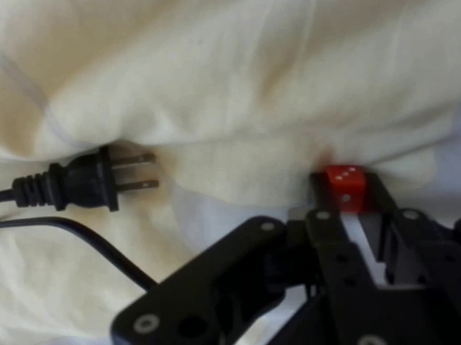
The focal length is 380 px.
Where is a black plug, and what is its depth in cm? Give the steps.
Location: (76, 183)
Edges: (84, 207), (85, 154)
Size in pixels = √((85 - 84)² + (207 - 154)²) = 53 px
Actual size ≈ 2.1 cm
Distance = focal length · actual size / size in pixels = 380 · 2.1 / 53 = 15.1 cm
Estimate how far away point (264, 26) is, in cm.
12.1
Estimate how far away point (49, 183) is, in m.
0.147
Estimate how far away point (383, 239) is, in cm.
13.2
